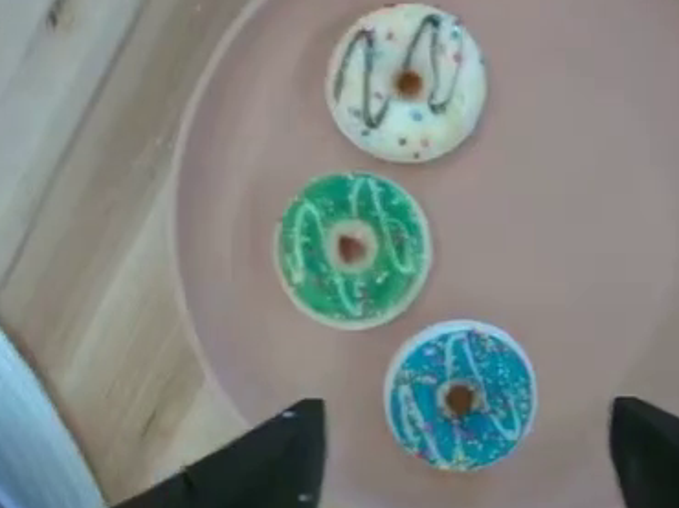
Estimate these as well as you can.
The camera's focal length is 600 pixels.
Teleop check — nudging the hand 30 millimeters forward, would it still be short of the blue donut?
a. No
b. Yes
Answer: b.
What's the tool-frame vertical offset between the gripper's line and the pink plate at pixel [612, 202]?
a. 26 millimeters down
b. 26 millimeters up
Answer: b.
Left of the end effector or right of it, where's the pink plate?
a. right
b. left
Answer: a.
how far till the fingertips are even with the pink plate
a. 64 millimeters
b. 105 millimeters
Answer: b.
